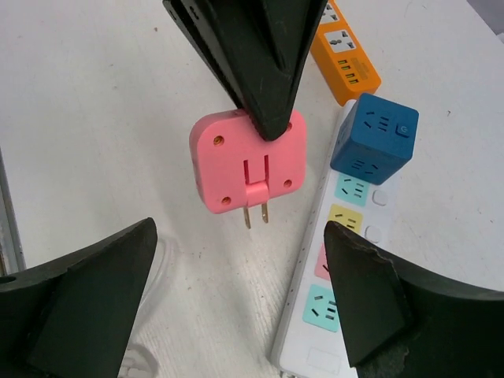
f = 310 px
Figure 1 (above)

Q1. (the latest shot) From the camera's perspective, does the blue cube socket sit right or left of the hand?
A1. right

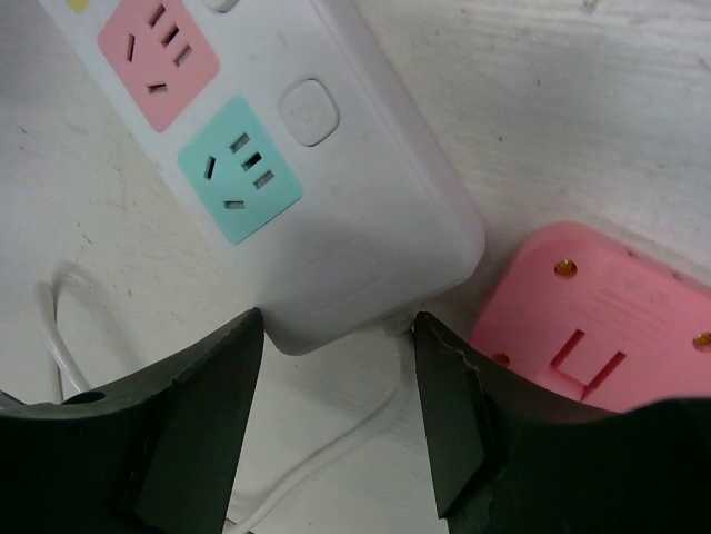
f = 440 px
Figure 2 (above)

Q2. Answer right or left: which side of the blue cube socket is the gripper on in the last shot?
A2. right

